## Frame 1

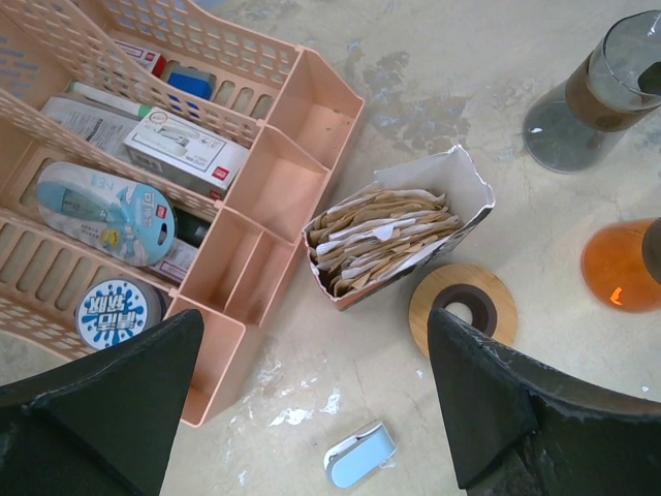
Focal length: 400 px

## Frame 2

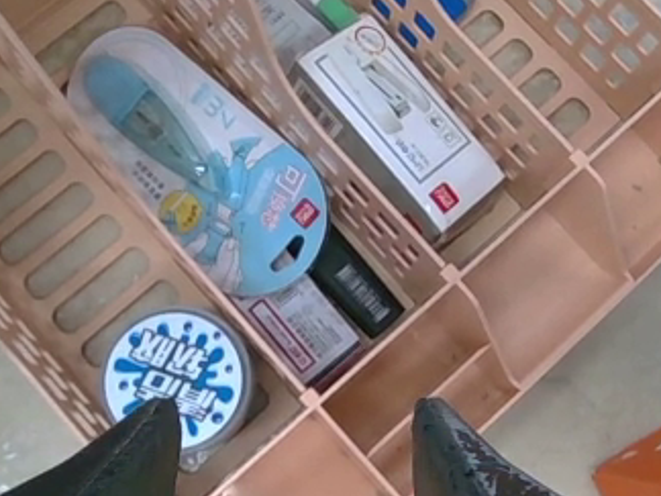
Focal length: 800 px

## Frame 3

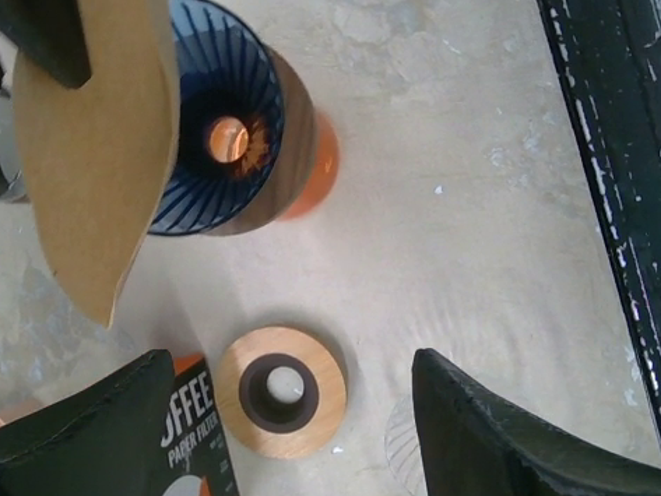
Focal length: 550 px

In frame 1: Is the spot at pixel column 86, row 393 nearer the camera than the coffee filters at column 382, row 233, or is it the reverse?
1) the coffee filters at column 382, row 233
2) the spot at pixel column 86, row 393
2
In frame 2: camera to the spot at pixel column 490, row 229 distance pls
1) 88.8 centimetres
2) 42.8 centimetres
2
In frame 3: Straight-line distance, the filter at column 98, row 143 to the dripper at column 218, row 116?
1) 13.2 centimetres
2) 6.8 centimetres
1
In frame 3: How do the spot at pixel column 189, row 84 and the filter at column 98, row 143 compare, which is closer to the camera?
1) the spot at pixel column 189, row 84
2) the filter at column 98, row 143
2
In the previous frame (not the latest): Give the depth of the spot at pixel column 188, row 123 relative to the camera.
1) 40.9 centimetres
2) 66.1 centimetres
1
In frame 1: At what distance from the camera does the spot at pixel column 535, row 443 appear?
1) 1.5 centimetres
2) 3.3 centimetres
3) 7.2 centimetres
3
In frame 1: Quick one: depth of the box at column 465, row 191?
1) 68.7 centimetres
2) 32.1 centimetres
2
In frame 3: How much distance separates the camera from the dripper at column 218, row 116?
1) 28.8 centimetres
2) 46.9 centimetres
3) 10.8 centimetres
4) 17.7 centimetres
1
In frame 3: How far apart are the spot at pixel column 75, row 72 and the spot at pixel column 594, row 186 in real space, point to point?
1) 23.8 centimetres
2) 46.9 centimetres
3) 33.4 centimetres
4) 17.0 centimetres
3
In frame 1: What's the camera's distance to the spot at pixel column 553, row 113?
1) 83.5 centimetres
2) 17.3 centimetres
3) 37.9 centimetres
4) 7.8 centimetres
3
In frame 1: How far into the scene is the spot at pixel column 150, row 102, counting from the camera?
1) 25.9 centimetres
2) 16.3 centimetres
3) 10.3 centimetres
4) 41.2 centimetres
4
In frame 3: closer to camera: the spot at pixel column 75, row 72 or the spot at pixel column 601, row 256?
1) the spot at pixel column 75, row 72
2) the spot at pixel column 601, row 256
1
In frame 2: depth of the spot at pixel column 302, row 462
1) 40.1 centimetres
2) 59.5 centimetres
1
